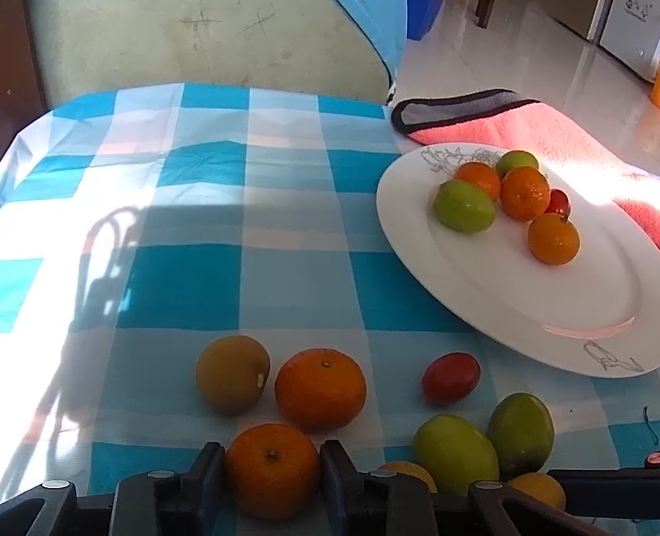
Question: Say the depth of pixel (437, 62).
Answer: About 150.8 cm

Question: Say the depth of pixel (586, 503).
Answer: About 14.6 cm

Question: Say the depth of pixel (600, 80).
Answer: About 190.3 cm

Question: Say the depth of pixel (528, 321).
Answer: About 22.5 cm

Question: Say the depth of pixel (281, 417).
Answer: About 18.0 cm

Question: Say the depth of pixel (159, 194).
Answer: About 28.0 cm

